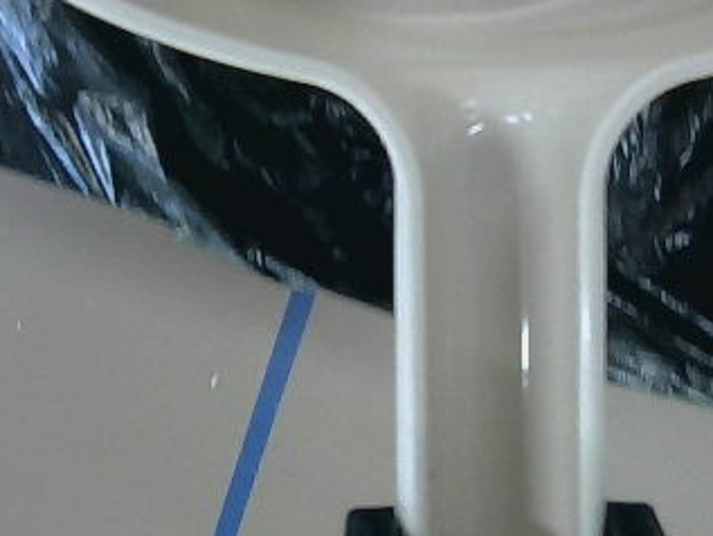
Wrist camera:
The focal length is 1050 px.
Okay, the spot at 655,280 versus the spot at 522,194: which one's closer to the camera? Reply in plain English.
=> The spot at 522,194, by the look of it.
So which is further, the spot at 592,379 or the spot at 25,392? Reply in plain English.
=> The spot at 25,392, it's more distant.
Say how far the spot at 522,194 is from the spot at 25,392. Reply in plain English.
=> Close to 351 millimeters.
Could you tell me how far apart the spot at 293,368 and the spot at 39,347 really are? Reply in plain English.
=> That's roughly 107 millimeters.
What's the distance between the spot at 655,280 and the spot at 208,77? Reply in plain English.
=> ~165 millimeters
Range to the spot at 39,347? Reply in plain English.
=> Looks like 449 millimeters.
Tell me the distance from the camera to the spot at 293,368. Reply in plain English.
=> 439 millimeters from the camera.
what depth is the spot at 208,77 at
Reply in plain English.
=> About 325 millimeters from the camera.
